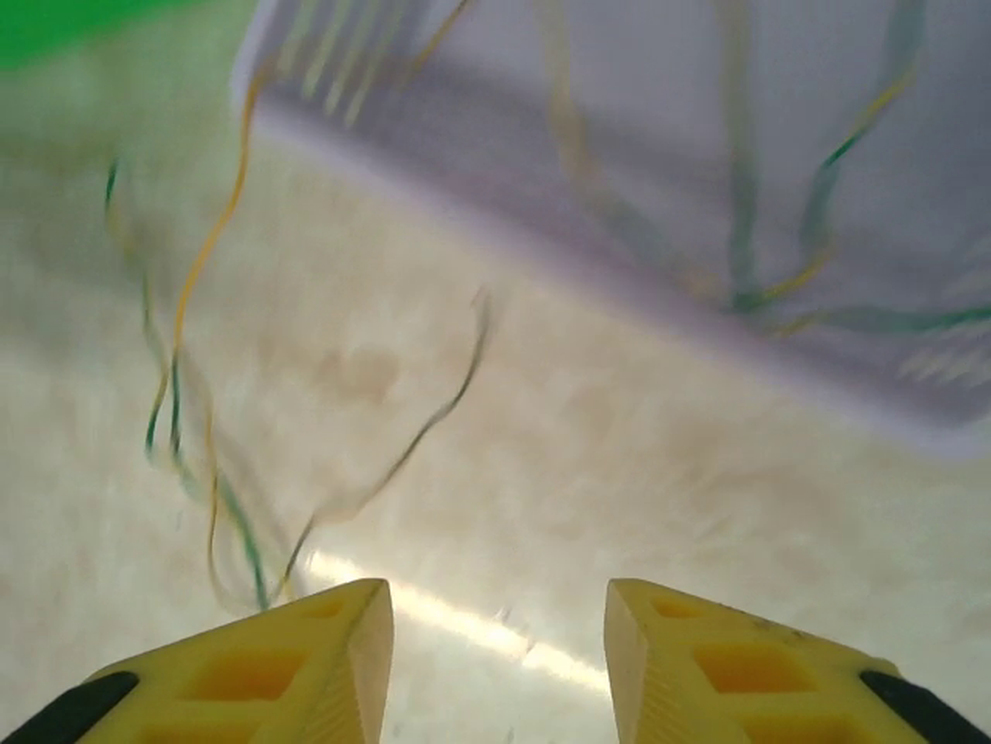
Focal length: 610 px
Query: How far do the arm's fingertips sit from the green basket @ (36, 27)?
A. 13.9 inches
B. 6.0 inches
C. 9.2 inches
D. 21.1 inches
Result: A
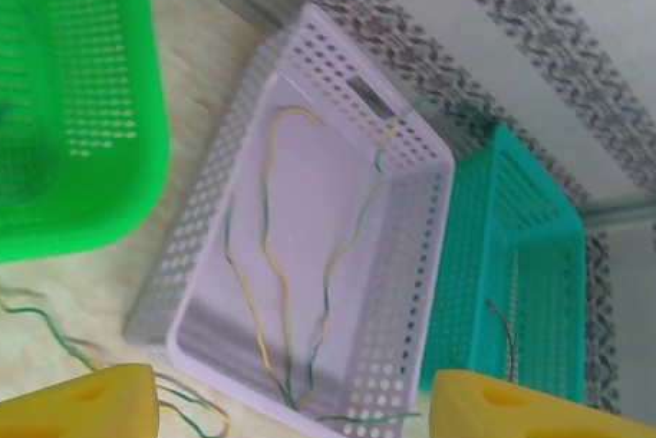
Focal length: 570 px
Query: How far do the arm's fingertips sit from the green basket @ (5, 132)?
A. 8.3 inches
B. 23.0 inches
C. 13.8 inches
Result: C
